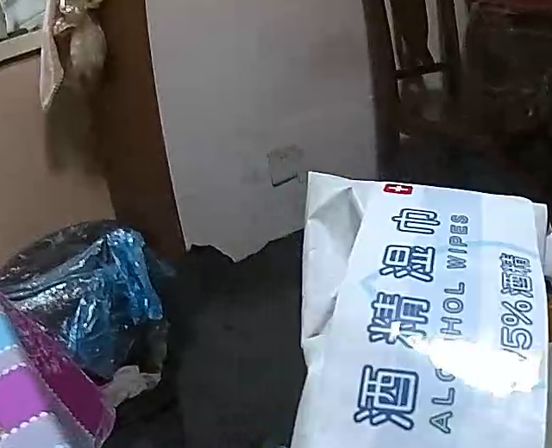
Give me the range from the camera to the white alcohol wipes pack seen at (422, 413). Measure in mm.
86mm
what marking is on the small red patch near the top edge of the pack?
a white cross
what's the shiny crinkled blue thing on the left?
a plastic bag
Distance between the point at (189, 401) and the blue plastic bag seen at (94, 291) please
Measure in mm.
280mm
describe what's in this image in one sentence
A white pack of alcohol wipes is held up close to the camera in a dim room, with a crinkled blue and black plastic bag, a purple and blue patterned item, a pale wall and dark wooden furniture behind it.
